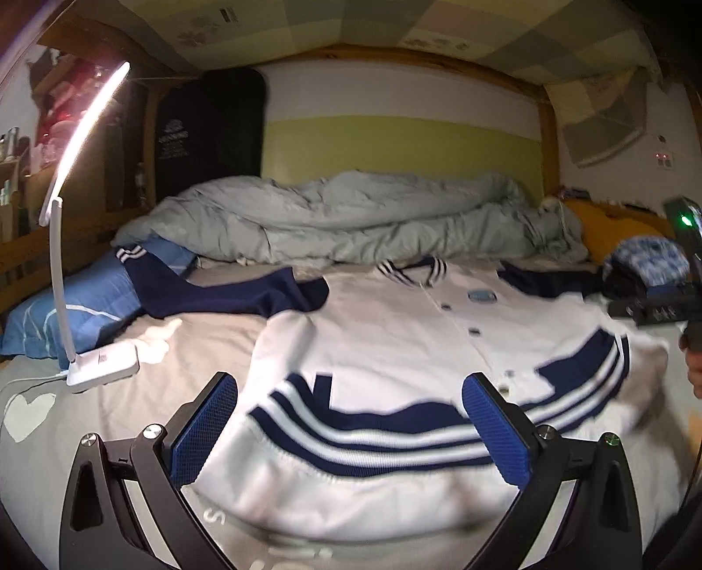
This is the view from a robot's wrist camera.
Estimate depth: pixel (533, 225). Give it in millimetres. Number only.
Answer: 857
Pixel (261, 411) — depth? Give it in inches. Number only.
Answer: 6.9
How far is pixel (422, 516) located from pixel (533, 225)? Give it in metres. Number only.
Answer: 1.079
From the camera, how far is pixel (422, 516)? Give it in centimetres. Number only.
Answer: 11.9
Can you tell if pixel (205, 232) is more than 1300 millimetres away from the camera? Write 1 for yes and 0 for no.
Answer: 0
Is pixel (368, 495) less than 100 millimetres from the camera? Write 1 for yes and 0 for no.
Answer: 0
